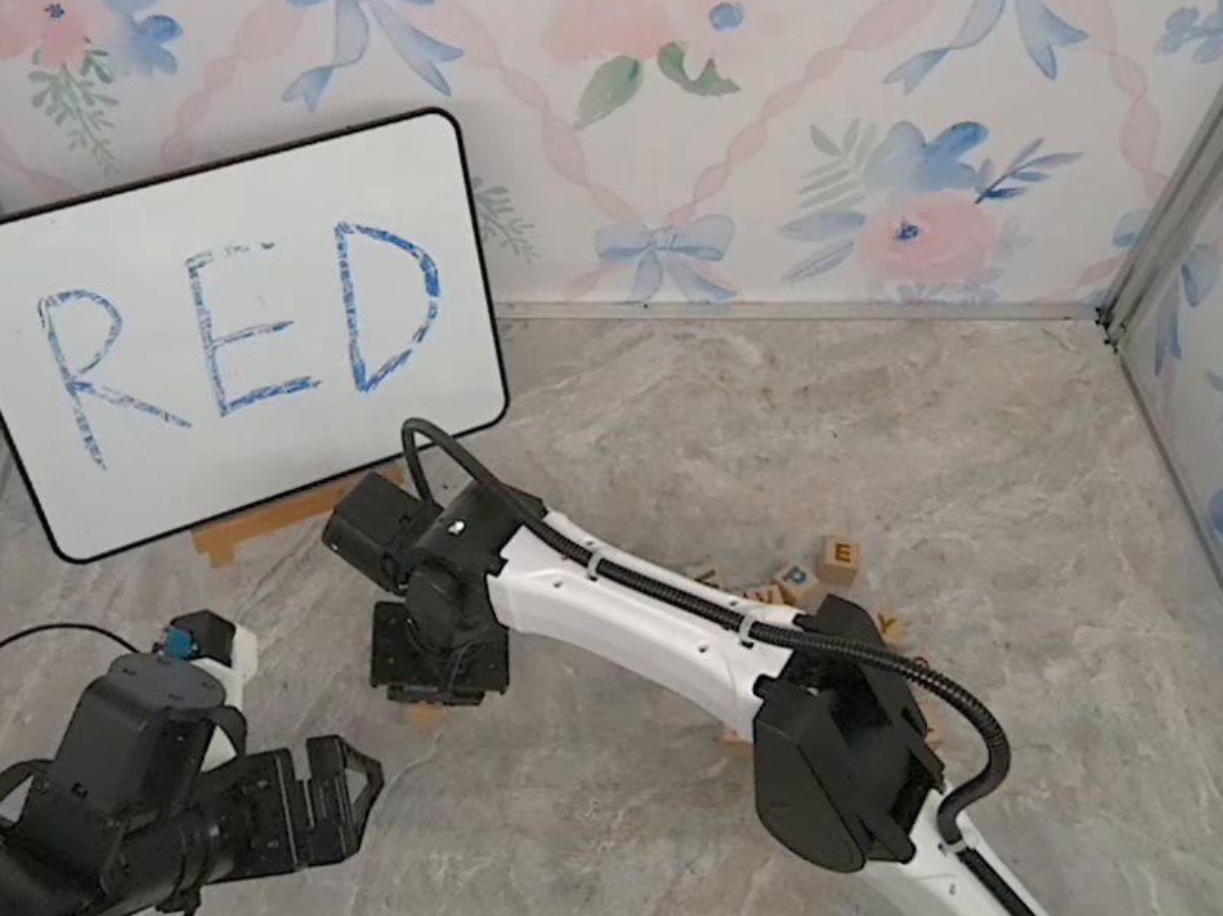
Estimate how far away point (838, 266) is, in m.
1.231
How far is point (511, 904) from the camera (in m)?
0.852
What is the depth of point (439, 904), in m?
0.852
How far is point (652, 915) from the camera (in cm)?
84.9
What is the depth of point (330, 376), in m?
0.995
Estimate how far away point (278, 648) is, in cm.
98.6
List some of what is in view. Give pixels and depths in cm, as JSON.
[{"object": "whiteboard with RED written", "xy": [206, 342], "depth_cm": 94.2}]
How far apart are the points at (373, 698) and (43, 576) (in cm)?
33.0
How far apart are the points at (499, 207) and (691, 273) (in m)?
0.228
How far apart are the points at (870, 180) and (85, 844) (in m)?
0.948
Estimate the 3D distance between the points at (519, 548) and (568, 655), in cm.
33.2
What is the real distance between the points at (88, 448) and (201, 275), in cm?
17.2
